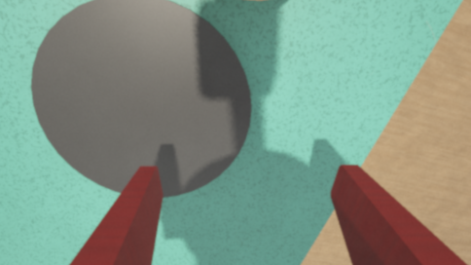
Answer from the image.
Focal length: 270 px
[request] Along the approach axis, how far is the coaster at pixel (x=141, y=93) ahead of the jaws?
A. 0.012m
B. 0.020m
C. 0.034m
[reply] C
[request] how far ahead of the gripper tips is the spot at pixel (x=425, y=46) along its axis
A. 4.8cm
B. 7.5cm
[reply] A
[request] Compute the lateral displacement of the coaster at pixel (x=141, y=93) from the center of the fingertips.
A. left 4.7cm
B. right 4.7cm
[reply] A
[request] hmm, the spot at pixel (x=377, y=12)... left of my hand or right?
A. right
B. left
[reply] A
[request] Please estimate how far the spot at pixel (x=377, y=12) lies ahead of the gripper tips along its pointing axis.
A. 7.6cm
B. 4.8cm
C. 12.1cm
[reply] B
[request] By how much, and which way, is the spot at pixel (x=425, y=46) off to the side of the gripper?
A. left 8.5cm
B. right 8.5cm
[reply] B
